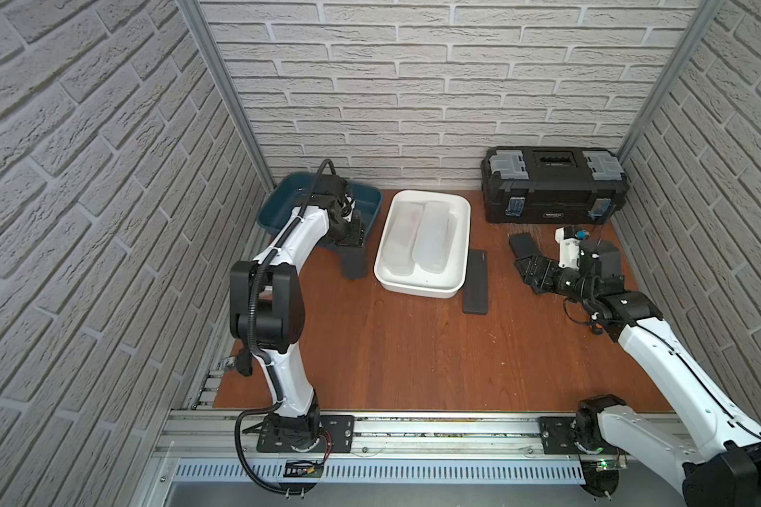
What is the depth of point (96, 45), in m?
0.58
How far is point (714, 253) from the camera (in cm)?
79.6
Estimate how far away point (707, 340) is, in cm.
81.9
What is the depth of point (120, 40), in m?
0.63
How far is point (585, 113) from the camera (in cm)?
104.9
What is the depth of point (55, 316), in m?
0.52
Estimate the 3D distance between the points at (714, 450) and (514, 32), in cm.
88.3
